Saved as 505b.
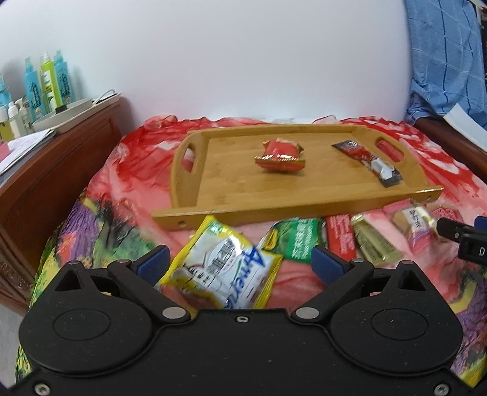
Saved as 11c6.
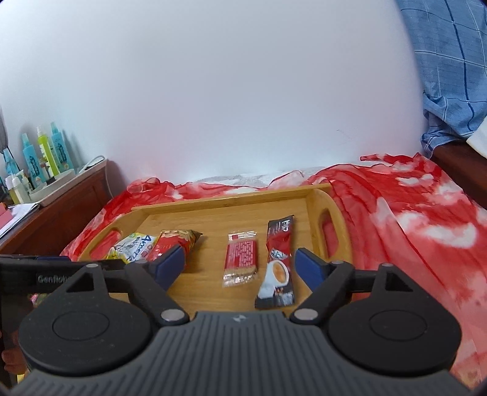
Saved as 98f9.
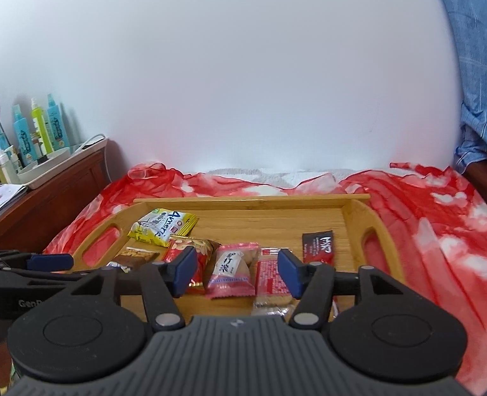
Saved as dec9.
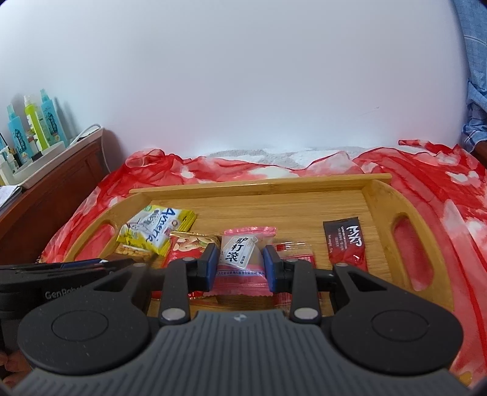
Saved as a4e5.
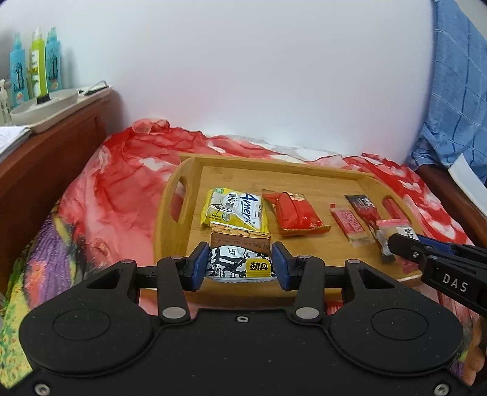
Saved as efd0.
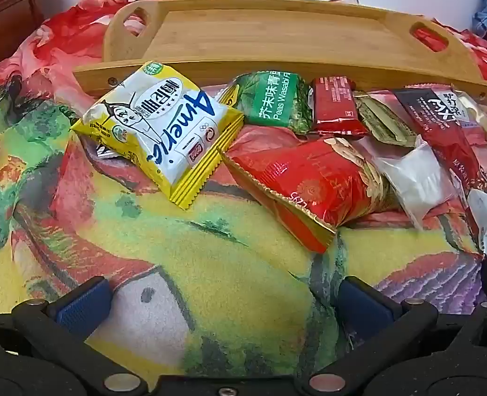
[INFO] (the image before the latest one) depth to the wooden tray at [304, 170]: 40.0 centimeters
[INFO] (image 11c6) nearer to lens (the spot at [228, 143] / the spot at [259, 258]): the spot at [259, 258]
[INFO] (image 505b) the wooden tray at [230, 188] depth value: 29.0 centimeters
